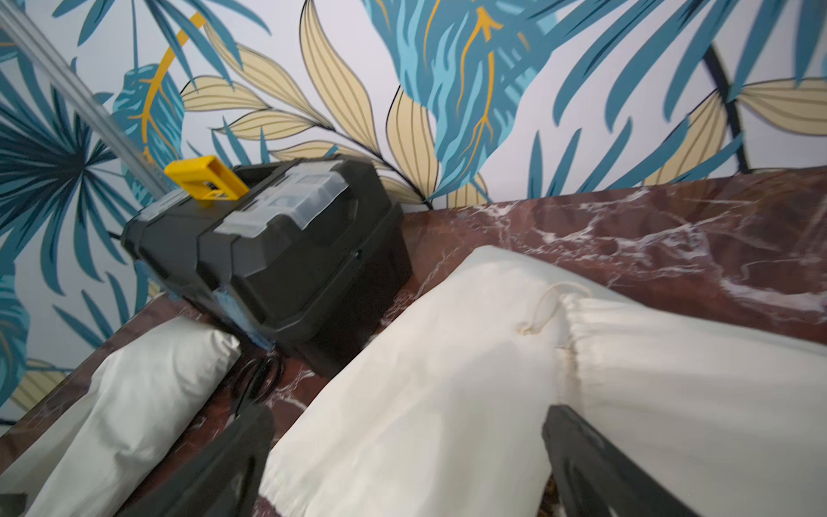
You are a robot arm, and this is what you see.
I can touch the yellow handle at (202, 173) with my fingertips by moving 24.1 cm left, 1.5 cm up and 27.7 cm forward.
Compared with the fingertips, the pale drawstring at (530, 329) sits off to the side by 10.2 cm right.
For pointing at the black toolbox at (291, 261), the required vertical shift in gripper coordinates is down.
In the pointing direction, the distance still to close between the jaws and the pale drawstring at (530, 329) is 13.1 cm.
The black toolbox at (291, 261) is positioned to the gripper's left.
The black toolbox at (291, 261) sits 25.8 cm from the camera.
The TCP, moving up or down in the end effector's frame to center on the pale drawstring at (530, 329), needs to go 7.4 cm down.
